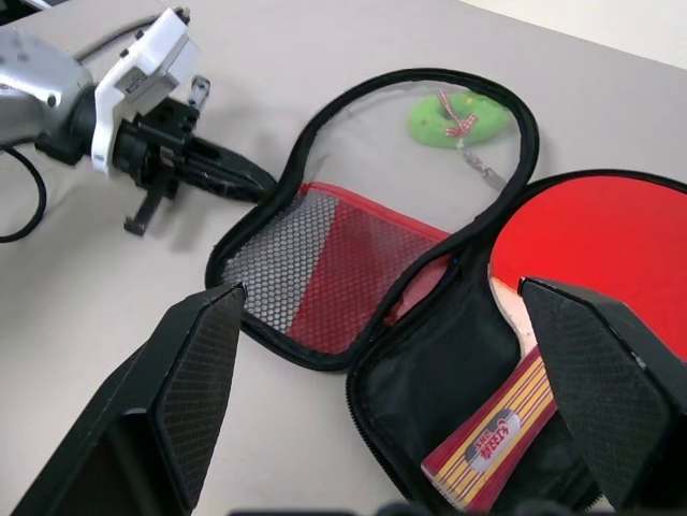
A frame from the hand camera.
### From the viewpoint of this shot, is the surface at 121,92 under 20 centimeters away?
No

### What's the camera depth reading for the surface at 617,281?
About 24.9 centimeters

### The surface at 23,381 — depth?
About 25.0 centimeters

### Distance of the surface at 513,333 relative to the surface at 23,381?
About 28.8 centimeters

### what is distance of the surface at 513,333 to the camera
About 23.4 centimeters

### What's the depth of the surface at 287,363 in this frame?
About 24.2 centimeters

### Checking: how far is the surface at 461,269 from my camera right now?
About 25.7 centimeters

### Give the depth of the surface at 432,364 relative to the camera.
About 22.6 centimeters

